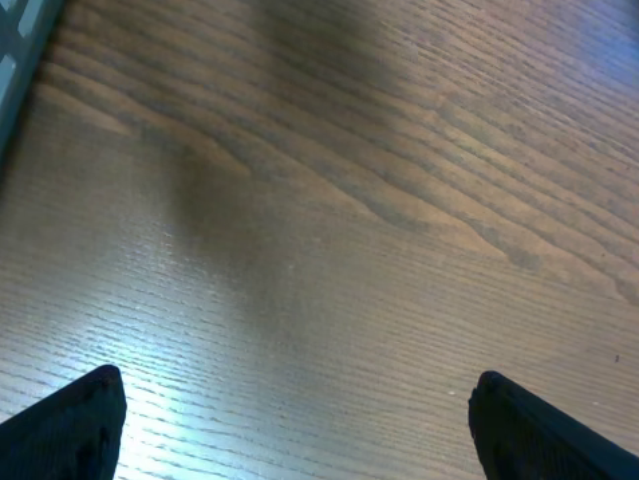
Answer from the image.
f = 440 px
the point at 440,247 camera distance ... 26 cm
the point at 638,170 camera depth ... 30 cm
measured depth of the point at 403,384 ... 25 cm
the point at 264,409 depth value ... 23 cm
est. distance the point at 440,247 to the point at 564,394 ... 13 cm
